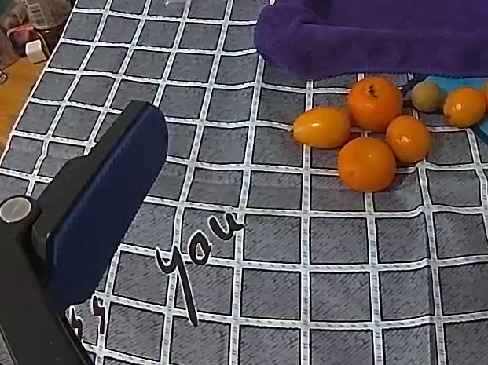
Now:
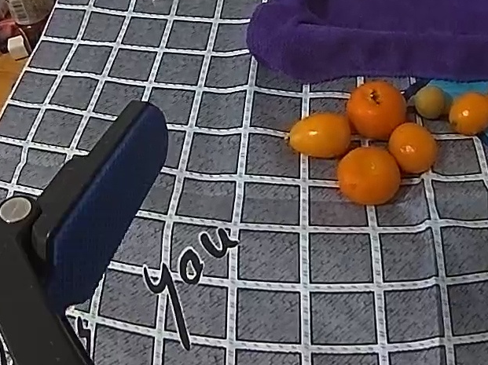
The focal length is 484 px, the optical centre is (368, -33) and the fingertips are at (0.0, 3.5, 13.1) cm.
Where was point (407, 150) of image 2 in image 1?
[403, 140]
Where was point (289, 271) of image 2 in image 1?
[291, 253]
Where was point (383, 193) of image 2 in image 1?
[380, 181]
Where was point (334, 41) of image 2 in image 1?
[336, 40]
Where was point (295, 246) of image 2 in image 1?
[297, 229]
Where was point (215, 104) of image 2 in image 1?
[225, 100]
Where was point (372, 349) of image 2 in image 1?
[366, 326]
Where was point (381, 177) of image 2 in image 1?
[377, 166]
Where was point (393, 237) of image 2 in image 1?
[388, 221]
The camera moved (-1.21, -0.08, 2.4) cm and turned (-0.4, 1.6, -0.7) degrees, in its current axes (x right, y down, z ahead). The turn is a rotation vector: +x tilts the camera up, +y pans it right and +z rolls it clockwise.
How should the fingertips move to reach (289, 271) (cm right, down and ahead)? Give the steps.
Same point in image 1: (291, 253)
Lens distortion: too large to triangulate
Depth ≈ 24.1 cm
Right of the camera ≈ -4.6 cm
Down from the camera ≈ 17.9 cm
From the fingertips = (right, down, depth) - fingertips = (-4.6, 17.9, 24.1) - (0.0, 3.5, 13.1) = (-4.6, 14.4, 11.0) cm
Between the fingers? no
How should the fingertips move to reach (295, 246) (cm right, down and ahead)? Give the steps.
Same point in image 1: (297, 229)
Lens distortion: too large to triangulate
Depth ≈ 25.3 cm
Right of the camera ≈ -4.3 cm
Down from the camera ≈ 16.7 cm
From the fingertips = (right, down, depth) - fingertips = (-4.3, 16.7, 25.3) - (0.0, 3.5, 13.1) = (-4.3, 13.2, 12.2) cm
Between the fingers? no
